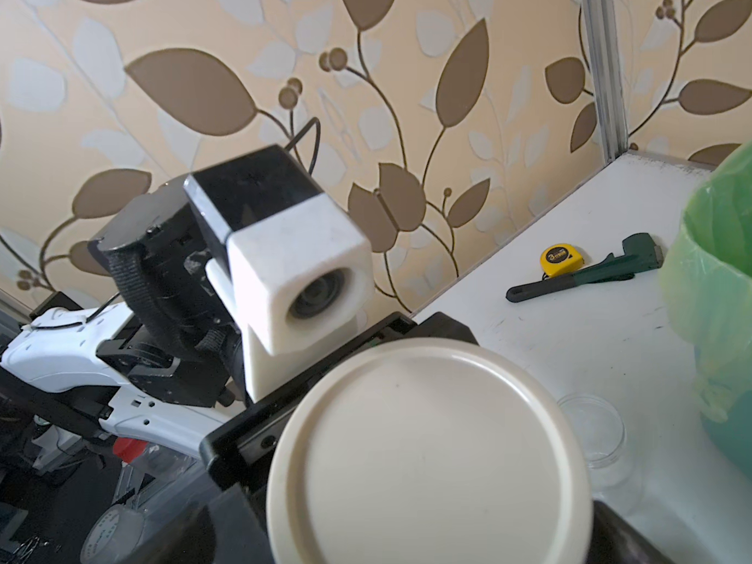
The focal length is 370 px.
How far must the end effector travel sideways and vertically to aim directly at the lid near x=424, y=492?
right 0.8 centimetres; up 0.8 centimetres
